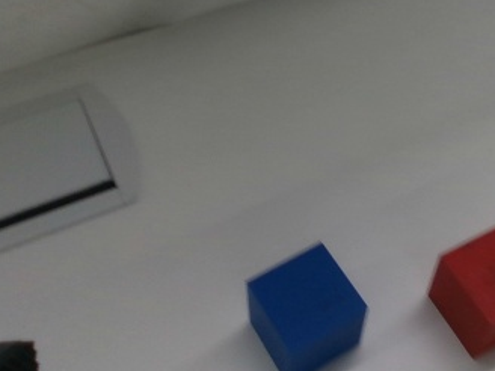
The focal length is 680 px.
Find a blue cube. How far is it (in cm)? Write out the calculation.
Position in the image: (305, 305)
Endpoints: (279, 264), (334, 358)
Size in pixels = √((334 − 279)² + (358 − 264)²) = 109 px
Physical size ≈ 6.1 cm
Distance from the camera = focal length × physical size ÷ size in pixels = 680 × 6.1 ÷ 109 = 38.1 cm
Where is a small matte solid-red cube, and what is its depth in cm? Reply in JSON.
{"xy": [494, 284], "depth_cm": 36.7}
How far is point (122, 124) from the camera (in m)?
0.506
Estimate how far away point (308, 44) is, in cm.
54.1
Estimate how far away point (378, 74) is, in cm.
52.2
